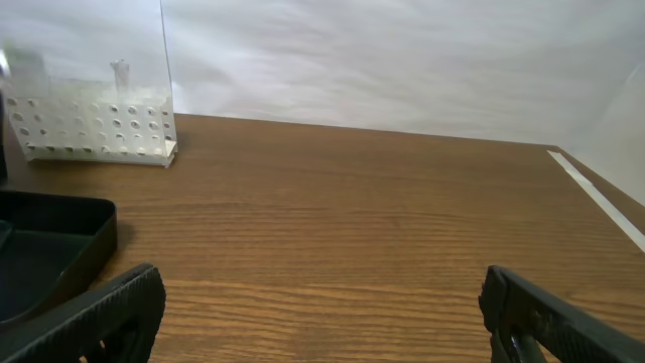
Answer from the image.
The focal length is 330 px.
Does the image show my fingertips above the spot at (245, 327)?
yes
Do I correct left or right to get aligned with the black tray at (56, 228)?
left
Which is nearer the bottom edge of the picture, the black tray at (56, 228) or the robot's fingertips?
the robot's fingertips
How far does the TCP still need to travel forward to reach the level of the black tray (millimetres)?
159mm
